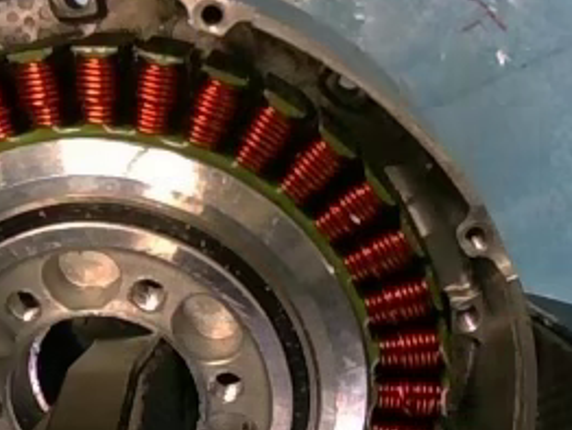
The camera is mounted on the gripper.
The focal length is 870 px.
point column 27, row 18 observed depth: 87 mm
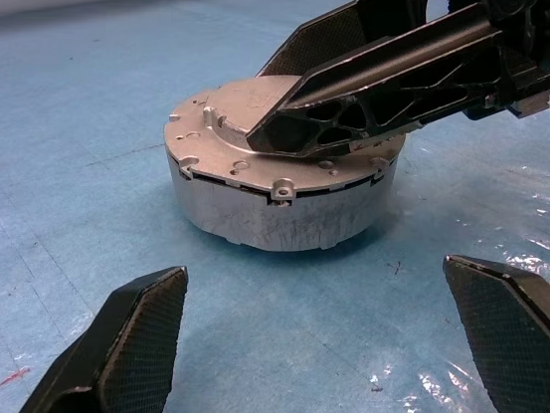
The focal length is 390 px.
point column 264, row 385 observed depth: 113 mm
